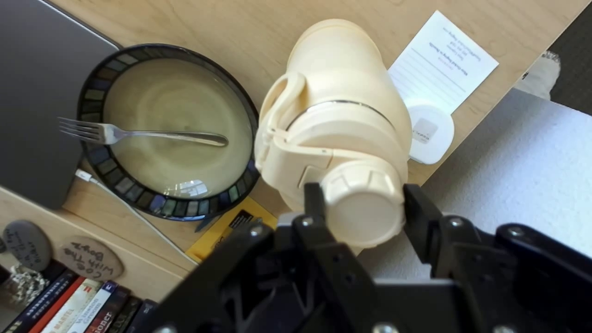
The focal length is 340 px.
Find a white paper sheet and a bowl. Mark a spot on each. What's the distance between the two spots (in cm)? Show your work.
White paper sheet: pixel (442, 66), depth ≈ 37.7 cm
Bowl: pixel (157, 88), depth ≈ 38.4 cm
Difference in the image plane ≈ 32.0 cm
Depth difference = 38.4 - 37.7 = 0.7 cm
Distance = sqrt(difference in the image plane^2 + depth difference^2) = sqrt(32.0^2 + 0.7^2) = 32.0 cm
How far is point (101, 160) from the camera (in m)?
0.38
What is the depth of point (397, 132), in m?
0.18
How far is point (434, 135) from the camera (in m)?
0.39
